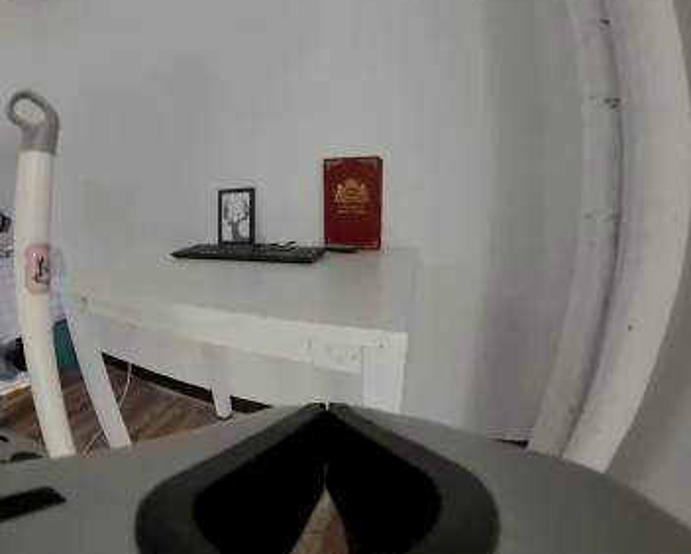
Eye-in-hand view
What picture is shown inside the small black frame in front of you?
It shows the head of a deer with large antlers.

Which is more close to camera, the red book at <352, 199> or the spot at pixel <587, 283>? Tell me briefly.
The spot at pixel <587, 283>.

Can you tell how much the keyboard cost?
No, I can't tell its price from what I see.

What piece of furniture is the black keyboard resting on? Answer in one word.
Table

